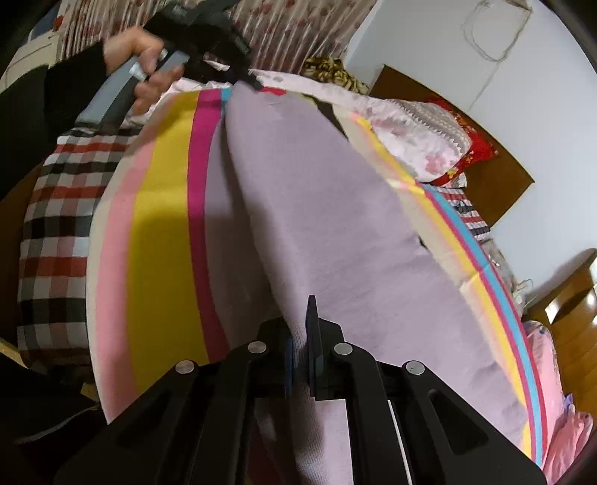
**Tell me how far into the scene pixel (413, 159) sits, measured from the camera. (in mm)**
Roughly 821 millimetres from the viewpoint.

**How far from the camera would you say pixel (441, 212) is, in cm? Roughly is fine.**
About 35 centimetres from the camera.

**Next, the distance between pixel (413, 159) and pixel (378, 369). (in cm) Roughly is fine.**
Approximately 97 centimetres.

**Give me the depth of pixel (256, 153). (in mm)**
It's roughly 192 millimetres from the lens.

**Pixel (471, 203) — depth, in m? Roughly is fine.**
1.15 metres, roughly.

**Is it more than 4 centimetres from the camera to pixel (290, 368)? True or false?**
true

